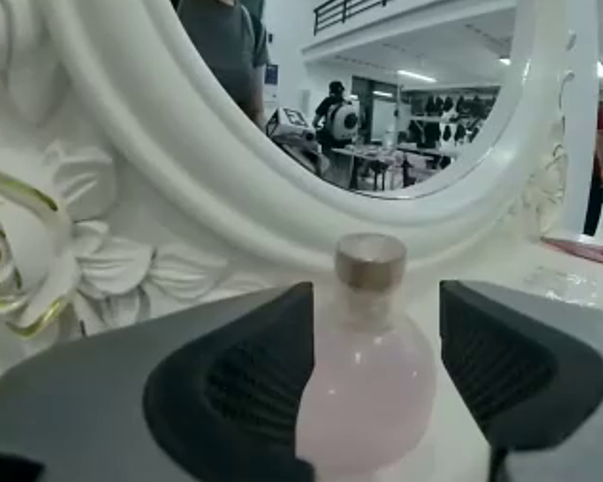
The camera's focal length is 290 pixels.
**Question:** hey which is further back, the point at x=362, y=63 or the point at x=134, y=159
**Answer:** The point at x=362, y=63.

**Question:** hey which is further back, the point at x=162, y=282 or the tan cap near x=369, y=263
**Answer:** The point at x=162, y=282.

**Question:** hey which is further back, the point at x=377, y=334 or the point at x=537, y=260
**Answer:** The point at x=537, y=260.

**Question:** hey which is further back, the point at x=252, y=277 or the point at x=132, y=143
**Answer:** The point at x=252, y=277.

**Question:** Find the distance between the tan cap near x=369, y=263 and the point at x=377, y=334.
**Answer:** 0.035 metres.

